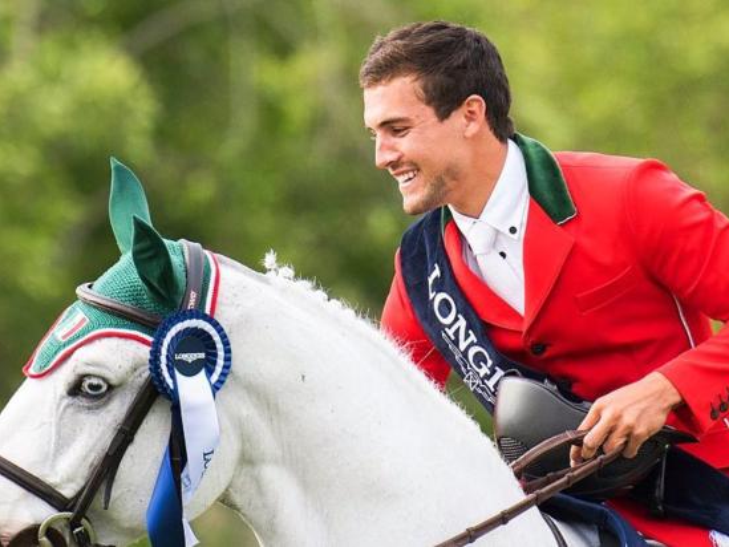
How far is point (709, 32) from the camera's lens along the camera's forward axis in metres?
59.2

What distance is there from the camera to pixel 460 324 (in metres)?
10.9

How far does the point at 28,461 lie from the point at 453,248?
7.95 ft

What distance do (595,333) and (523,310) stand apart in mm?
239

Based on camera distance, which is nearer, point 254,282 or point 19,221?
point 254,282

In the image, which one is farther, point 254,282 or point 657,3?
point 657,3

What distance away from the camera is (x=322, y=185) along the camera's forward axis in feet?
182

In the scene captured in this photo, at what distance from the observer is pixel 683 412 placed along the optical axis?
9.94m

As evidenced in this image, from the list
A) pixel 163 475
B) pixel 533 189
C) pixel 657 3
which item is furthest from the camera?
pixel 657 3

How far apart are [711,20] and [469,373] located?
49774 mm

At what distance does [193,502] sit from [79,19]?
46131 millimetres

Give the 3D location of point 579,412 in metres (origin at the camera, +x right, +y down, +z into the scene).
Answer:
(0.60, 0.39, 10.15)

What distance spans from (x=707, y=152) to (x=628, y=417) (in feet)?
161

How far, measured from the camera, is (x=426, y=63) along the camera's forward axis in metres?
10.4

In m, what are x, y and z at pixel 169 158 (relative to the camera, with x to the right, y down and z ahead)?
(-2.95, -1.73, 55.11)

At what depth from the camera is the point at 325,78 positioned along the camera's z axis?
2072 inches

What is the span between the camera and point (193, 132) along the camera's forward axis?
187 feet

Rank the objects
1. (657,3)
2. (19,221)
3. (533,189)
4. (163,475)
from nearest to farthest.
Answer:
(163,475) < (533,189) < (19,221) < (657,3)

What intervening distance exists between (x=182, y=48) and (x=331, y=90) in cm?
518

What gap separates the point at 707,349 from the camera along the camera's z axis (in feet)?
32.4

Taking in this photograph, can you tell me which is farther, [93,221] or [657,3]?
[657,3]

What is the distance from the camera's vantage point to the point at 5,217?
144 ft

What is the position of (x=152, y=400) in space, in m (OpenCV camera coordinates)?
(-0.52, 0.31, 9.01)
